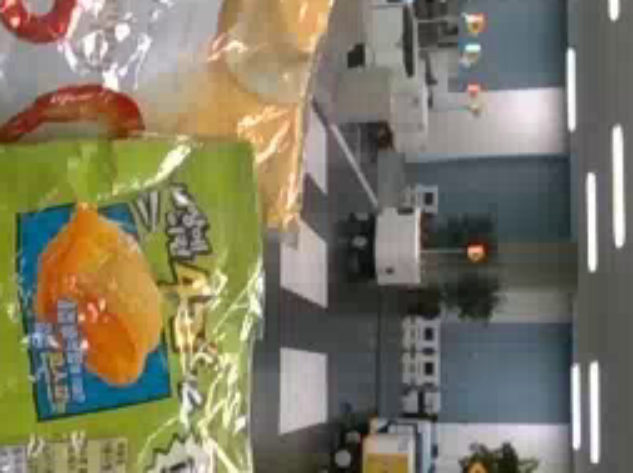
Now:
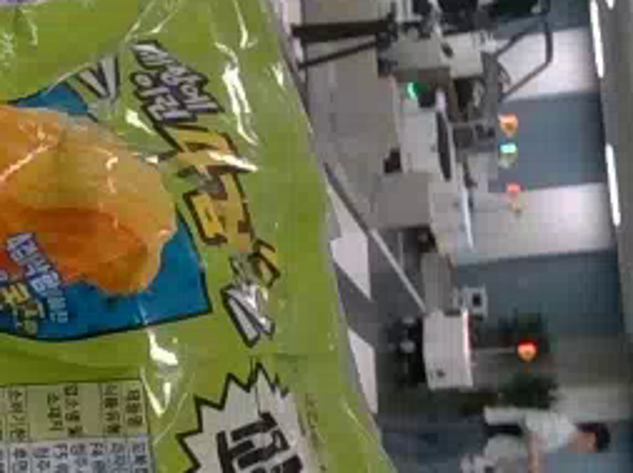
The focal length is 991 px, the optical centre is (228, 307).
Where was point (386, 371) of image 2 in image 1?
[337, 266]
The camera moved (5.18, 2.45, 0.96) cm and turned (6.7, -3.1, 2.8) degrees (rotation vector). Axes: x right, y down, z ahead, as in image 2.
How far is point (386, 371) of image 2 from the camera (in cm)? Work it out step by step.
Match in image 1: (337, 266)
Lens distortion: small
With the camera's turn undone = (337, 266) rotated by (-6.7, 3.1, -2.8) degrees = (393, 376)
Shift in x = 393 - 386 = 7 px, too small to triangulate
Depth: about 773.9 cm
